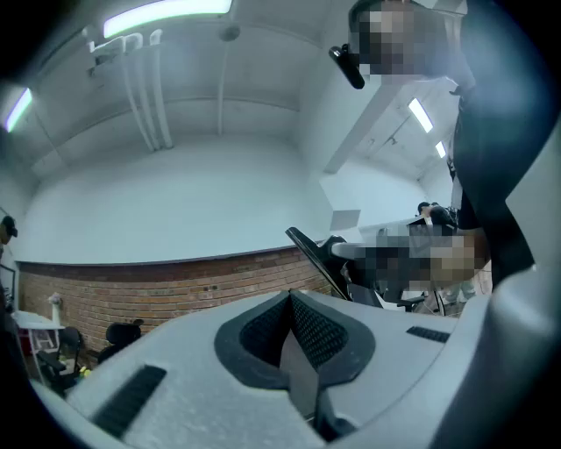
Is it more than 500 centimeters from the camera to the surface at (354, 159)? no
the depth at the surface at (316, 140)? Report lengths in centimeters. approx. 132.6 centimeters
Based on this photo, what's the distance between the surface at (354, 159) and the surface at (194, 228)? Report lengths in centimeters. approx. 250.8 centimeters
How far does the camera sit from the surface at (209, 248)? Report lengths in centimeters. approx. 89.0 centimeters
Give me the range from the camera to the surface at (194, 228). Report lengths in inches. approx. 35.9 inches
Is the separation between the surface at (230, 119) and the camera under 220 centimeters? yes
